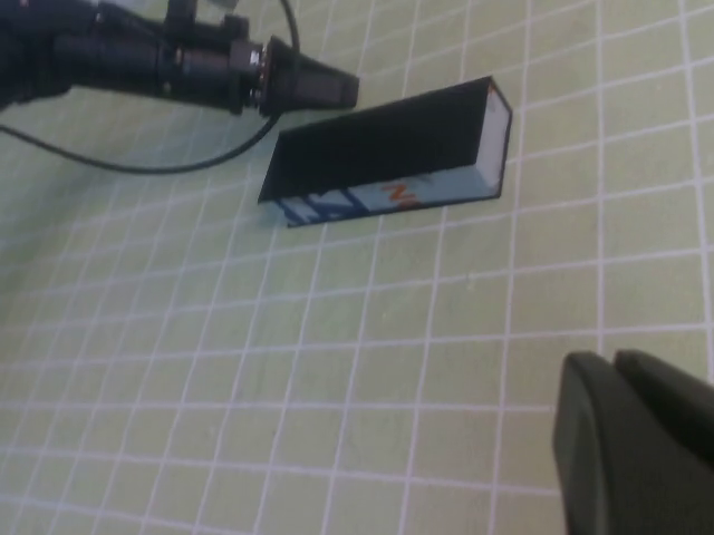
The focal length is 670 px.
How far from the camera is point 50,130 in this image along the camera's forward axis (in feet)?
2.774

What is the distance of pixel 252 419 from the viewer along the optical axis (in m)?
0.431

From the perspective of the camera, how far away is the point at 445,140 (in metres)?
0.401

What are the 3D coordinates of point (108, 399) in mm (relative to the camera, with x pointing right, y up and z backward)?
(-190, -91, -526)

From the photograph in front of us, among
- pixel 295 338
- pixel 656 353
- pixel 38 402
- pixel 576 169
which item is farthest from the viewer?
pixel 38 402

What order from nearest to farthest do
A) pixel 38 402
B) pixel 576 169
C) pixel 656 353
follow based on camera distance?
pixel 656 353 < pixel 576 169 < pixel 38 402

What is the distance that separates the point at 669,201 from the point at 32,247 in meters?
0.626

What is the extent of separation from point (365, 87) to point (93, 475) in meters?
0.351

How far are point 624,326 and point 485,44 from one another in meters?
0.234

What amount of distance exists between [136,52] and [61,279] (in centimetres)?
28.7

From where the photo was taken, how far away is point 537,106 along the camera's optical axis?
416 millimetres

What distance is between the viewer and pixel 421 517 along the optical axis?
1.109ft

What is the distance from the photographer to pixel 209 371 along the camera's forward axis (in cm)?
47.5

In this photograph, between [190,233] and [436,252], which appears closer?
[436,252]

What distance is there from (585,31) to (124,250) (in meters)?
0.420

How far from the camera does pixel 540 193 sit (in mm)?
386

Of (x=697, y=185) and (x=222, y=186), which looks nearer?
(x=697, y=185)

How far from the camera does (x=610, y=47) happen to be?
15.89 inches

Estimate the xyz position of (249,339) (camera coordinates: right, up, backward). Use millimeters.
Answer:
(-73, -40, -467)

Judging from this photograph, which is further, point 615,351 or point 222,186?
point 222,186

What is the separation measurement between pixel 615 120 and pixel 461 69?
12.6cm

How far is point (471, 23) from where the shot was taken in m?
0.482

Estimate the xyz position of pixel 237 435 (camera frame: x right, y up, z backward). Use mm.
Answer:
(-75, -98, -433)
